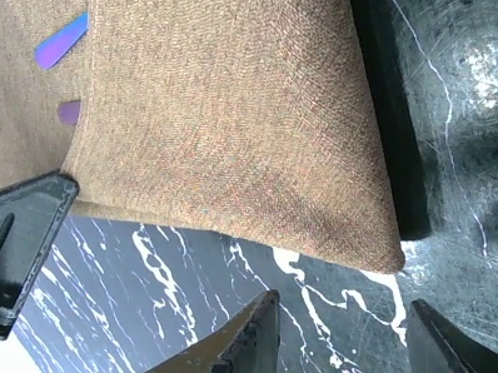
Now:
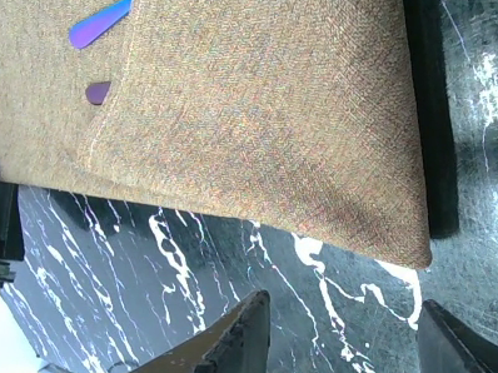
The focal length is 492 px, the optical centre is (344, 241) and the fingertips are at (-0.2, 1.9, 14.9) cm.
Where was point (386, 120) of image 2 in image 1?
[340, 124]
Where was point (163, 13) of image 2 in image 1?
[118, 29]
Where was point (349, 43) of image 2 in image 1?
[294, 46]
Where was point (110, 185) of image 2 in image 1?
[90, 206]
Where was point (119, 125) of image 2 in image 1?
[94, 145]
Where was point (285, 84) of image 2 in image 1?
[238, 94]
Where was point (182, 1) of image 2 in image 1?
[133, 17]
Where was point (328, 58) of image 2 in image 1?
[275, 63]
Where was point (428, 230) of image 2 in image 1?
[398, 233]
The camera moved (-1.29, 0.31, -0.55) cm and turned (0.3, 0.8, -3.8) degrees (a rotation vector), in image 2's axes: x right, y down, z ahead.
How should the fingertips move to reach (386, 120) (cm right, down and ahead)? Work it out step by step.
In image 1: (340, 124)
Lens distortion: small
With the camera's turn undone = (340, 124) rotated by (-0.3, -0.8, 3.8) degrees = (341, 126)
Parallax in x = 341 - 386 = -45 px
Pixels from centre = 341 - 344 = -3 px
Depth = (focal length · move right - pixels from centre · move ahead) / parallax = (492 · (-1.29) - (-3) · (-0.55)) / (-45) = (-634.68 - 1.65) / (-45) = -636.33 / (-45) = 14.1 cm
Right of the camera = (x - centre x) · depth / focal length = (386 - 344) · 14.1 / 492 = 1.2 cm
Down from the camera = (y - centre y) · depth / focal length = (120 - 241) · 14.1 / 492 = -3.5 cm
Offset = (right, down, depth) - fingertips = (1.2, -3.5, 14.1) - (-0.2, 1.9, 14.9) = (1.4, -5.4, -0.8) cm
Would closing now pinch that exact spot? no
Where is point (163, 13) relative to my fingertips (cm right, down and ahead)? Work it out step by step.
In image 1: (118, 29)
Lens distortion: small
With the camera's turn undone = (118, 29) rotated by (-0.3, -0.8, 3.8) degrees = (125, 16)
Parallax in x = 125 - 163 = -38 px
Pixels from centre = 125 - 344 = -219 px
Depth = (focal length · move right - pixels from centre · move ahead) / parallax = (492 · (-1.29) - (-219) · (-0.55)) / (-38) = (-634.68 - 120.45) / (-38) = -755.13 / (-38) = 19.9 cm
Right of the camera ≈ -7.4 cm
Down from the camera ≈ -9.4 cm
Offset = (right, down, depth) - fingertips = (-7.4, -9.4, 19.9) - (-0.2, 1.9, 14.9) = (-7.2, -11.3, 5.0) cm
Would closing now pinch that exact spot? no
